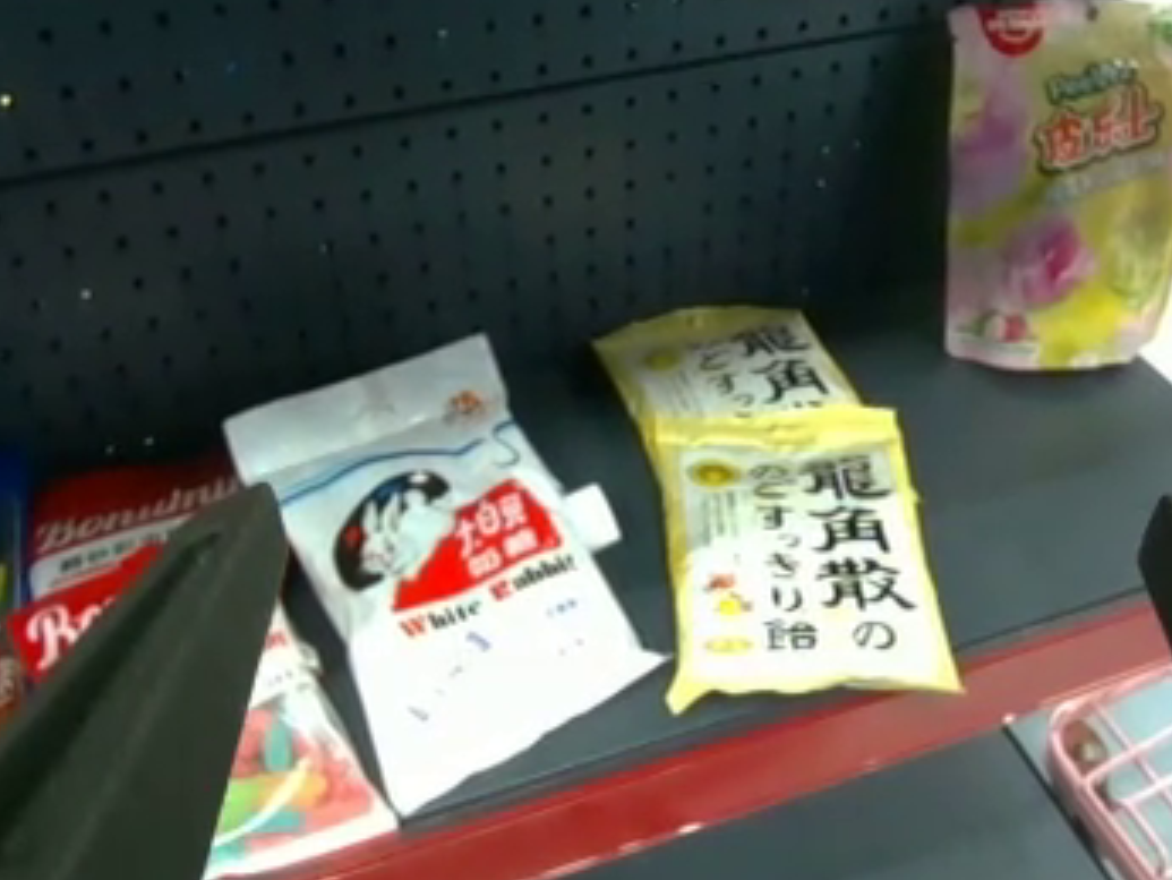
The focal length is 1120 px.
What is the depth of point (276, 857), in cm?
45.4
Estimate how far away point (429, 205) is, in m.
0.59
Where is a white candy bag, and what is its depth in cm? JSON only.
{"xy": [439, 545], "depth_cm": 52.2}
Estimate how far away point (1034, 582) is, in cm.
56.7
